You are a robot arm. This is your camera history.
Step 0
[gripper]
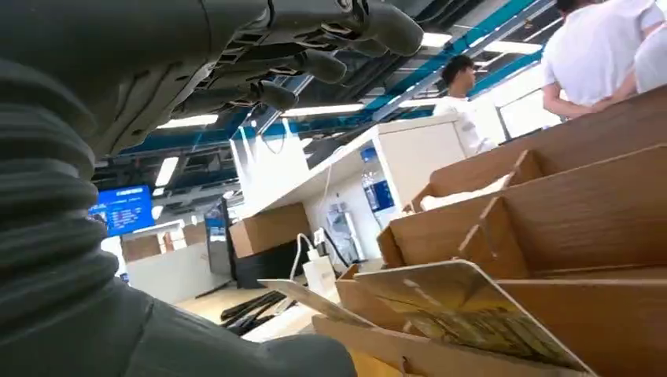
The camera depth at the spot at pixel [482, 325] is 4 in.
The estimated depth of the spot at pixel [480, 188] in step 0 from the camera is 11 in.
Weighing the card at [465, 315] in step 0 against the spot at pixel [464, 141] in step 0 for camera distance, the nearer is the card at [465, 315] in step 0.
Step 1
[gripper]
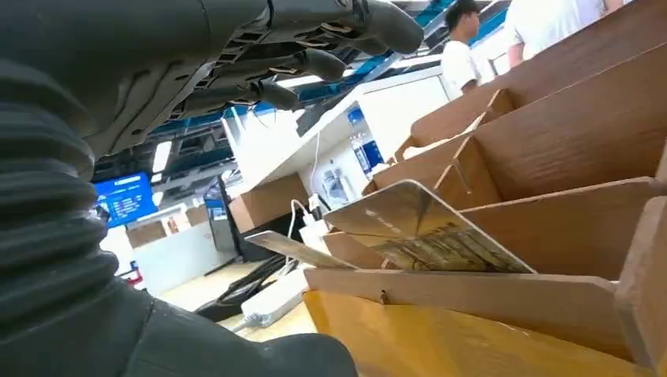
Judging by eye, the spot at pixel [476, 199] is 8 in from the camera.
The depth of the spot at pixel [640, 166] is 6 in.
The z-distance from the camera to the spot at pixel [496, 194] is 8 in.
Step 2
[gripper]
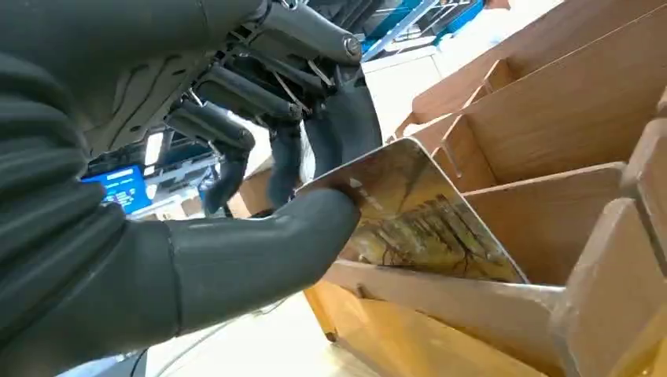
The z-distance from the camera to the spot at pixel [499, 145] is 8 in.
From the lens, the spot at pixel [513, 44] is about 9 in away.
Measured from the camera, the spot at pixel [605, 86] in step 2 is 6 in away.
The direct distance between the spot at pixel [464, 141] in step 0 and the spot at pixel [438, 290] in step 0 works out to 24 in.
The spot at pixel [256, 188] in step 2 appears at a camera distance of 46 in.
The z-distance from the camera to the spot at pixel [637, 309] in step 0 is 4 in.
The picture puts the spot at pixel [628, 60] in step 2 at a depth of 6 in.
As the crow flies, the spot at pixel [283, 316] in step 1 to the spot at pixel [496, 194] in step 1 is 12 in.
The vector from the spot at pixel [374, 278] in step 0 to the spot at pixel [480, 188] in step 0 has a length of 8 in.
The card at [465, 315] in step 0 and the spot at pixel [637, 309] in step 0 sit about 2 in from each other.
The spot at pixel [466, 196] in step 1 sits 8 in from the camera.
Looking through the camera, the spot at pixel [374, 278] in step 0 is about 5 in away.
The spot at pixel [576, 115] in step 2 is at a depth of 6 in.
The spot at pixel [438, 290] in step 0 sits 4 in from the camera.
